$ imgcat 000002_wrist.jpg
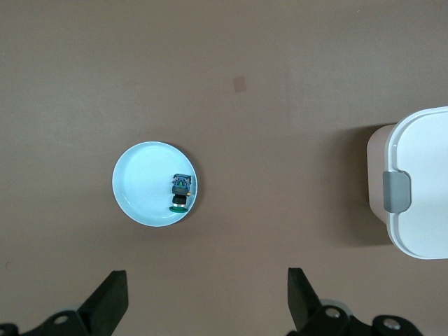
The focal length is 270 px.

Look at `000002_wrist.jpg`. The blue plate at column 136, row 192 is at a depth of 600 millimetres.
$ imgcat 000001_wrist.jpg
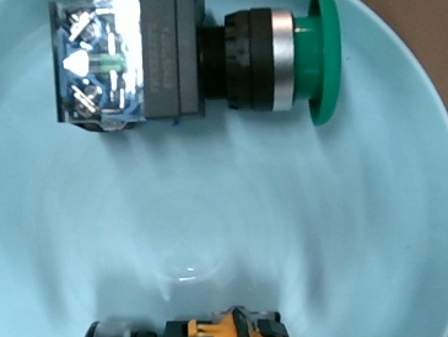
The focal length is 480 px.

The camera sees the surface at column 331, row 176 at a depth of 164 millimetres.
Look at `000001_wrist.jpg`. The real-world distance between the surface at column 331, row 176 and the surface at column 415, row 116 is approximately 33 millimetres.
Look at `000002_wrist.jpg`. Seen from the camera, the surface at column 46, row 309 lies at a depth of 662 millimetres.
